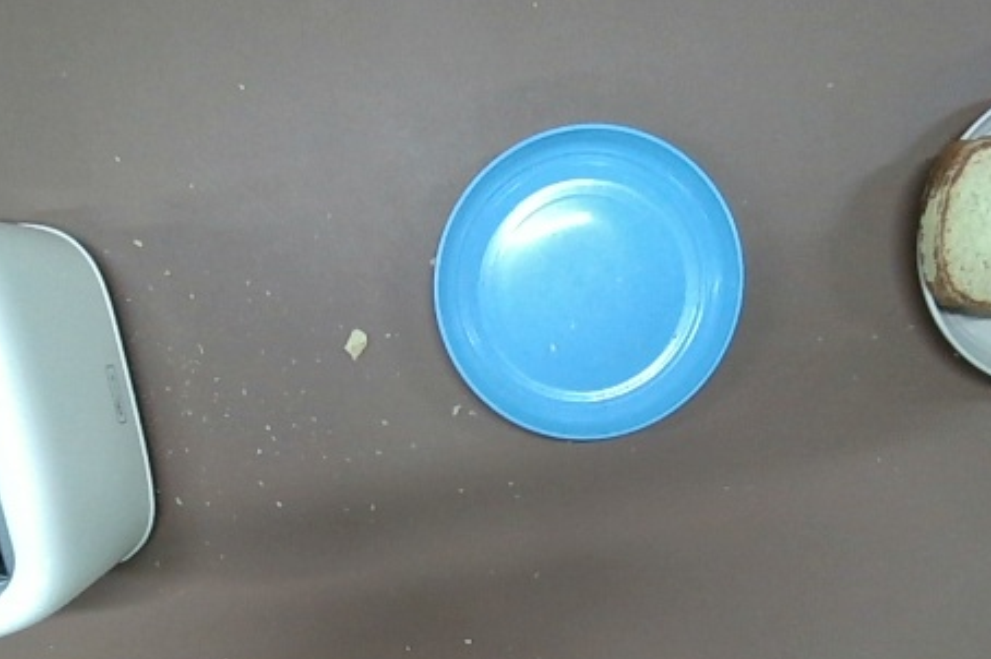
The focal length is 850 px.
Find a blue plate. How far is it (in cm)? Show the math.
Location: (590, 260)
Opposite edges: (476, 393), (699, 171)
Size in pixels = √((699 − 476)² + (393 − 171)²) = 315 px
True size ≈ 19.8 cm
Distance from the camera = focal length × true size / size in pixels = 850 × 19.8 / 315 = 53.4 cm
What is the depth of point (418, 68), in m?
0.540
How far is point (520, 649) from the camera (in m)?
0.613
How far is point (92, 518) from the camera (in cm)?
47.5
